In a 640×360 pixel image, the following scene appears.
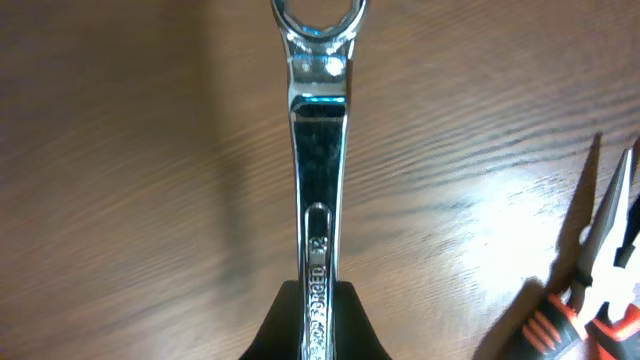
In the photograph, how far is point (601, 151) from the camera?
136 millimetres

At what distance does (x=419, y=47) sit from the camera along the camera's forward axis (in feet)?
0.411

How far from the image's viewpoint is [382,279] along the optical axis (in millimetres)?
158

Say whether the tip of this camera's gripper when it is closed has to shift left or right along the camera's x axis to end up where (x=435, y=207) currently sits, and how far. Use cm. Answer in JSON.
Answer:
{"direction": "right", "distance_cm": 5.3}

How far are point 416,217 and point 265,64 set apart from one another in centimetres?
9.3

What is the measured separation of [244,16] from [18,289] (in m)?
0.178

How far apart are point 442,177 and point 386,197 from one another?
0.084 ft

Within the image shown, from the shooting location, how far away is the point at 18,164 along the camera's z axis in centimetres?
14.5

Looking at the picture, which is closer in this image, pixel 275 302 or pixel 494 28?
pixel 275 302

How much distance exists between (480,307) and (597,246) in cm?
5.8

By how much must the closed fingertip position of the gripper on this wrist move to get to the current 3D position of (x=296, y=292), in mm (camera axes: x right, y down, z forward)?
(-5, -6, -11)

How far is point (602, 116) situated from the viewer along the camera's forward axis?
131 mm

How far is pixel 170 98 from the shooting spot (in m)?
0.134

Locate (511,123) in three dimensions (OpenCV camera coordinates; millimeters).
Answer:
(80, -23, 133)

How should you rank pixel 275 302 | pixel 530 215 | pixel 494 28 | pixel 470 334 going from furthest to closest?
pixel 470 334
pixel 530 215
pixel 494 28
pixel 275 302

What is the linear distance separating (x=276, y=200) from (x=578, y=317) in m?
0.148

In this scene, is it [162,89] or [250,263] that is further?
[250,263]

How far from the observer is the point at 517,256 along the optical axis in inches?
5.97

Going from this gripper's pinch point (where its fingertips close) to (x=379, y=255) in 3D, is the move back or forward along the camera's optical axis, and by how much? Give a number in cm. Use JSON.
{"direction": "forward", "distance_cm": 5.9}

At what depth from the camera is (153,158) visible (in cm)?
14.2

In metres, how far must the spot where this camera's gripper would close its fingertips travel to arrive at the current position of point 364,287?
0.071

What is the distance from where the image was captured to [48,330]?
0.173m

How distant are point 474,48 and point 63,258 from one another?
0.210 metres

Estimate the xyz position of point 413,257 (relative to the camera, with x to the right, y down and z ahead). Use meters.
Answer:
(0.046, 0.037, 0.153)

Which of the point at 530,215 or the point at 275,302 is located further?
the point at 530,215

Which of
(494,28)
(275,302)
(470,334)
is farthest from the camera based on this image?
(470,334)

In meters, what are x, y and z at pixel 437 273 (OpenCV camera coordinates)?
(0.058, 0.046, 0.156)
